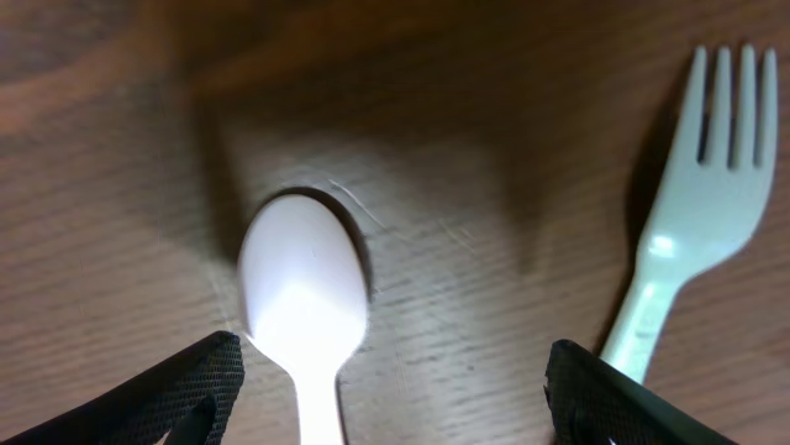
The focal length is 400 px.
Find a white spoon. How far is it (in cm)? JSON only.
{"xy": [300, 270], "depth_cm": 9.7}
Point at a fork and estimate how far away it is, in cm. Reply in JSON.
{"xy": [711, 197], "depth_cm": 9.1}
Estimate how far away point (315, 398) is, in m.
0.126
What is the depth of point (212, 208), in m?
0.099
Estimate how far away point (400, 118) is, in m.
0.091
